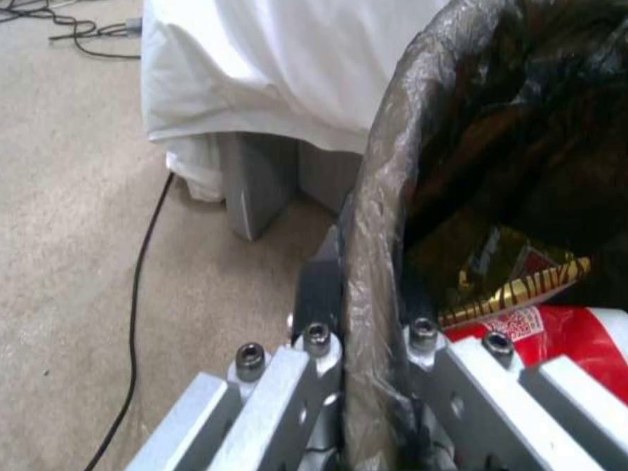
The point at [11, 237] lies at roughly 0.532 m from the camera.
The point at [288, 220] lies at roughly 0.537 m from the camera.
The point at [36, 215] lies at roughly 0.563 m from the camera.
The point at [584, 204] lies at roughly 0.172 m from the camera.
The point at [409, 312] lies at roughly 0.107 m from the camera.
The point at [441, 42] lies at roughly 0.125 m from the camera.
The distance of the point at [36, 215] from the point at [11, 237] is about 0.043 m.
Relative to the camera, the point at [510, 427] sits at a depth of 0.067 m.
